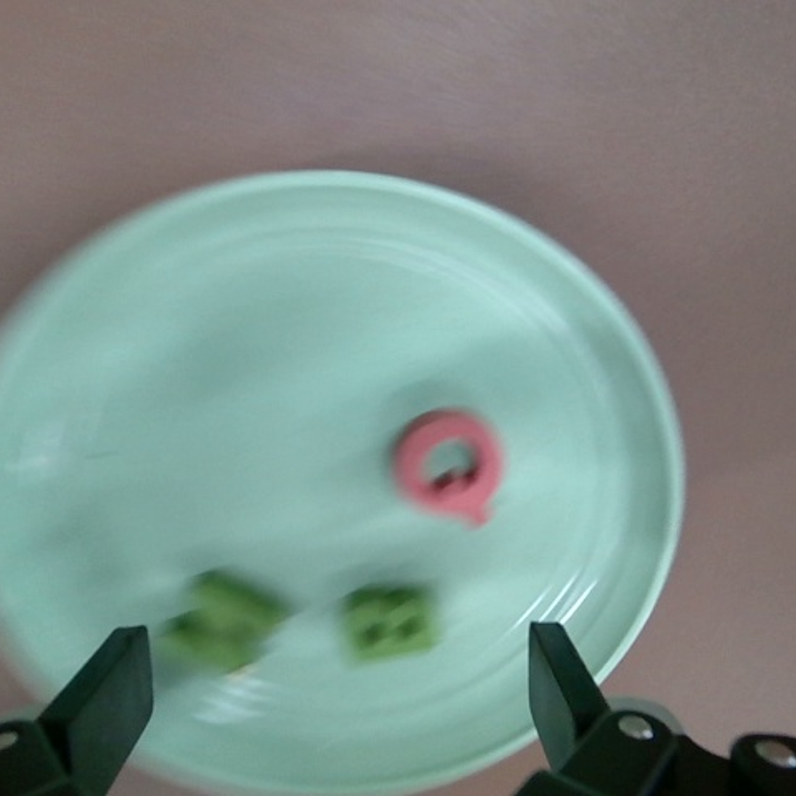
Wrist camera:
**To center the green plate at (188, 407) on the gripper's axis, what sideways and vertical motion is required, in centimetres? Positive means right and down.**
(-4.5, -5.5)

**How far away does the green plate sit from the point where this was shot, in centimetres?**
18.7

